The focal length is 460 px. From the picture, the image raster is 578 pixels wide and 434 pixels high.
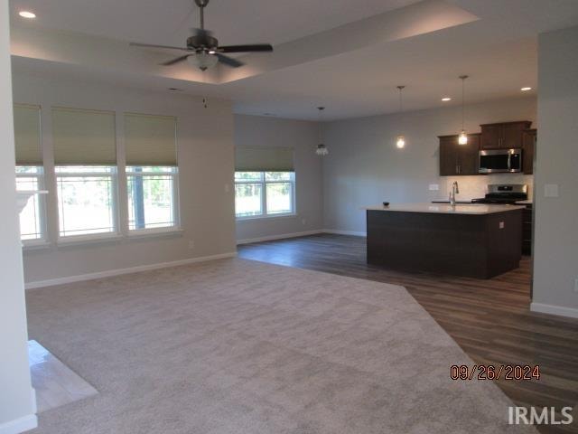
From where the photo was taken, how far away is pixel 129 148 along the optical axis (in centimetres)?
657

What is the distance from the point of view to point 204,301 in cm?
500

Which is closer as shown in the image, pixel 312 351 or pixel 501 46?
pixel 312 351

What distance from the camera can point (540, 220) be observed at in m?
4.35

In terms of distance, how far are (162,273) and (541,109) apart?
201 inches

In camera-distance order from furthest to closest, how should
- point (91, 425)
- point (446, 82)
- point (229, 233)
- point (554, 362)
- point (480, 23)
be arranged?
1. point (229, 233)
2. point (446, 82)
3. point (480, 23)
4. point (554, 362)
5. point (91, 425)

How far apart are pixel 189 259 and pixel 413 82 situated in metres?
4.34

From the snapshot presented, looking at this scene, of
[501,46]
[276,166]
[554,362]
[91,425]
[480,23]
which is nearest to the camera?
[91,425]

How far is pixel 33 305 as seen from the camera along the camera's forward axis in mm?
4945

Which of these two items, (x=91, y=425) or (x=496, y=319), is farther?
(x=496, y=319)

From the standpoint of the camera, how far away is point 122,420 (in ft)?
8.43

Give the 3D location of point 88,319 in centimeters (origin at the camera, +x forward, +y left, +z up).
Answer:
(444, 195, -100)

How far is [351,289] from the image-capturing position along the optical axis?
5387 millimetres

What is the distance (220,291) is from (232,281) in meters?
0.51

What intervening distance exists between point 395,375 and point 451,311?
169 cm

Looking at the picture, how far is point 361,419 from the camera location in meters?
2.54

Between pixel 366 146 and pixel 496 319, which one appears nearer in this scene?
pixel 496 319

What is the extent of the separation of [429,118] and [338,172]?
254cm

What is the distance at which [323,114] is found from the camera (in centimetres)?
959

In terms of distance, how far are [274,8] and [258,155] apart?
5378 mm

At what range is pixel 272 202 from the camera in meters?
10.2

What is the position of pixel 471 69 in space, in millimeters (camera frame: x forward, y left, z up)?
(5707, -2291, 1850)

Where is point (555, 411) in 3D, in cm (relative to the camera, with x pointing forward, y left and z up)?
(259, -152, -111)
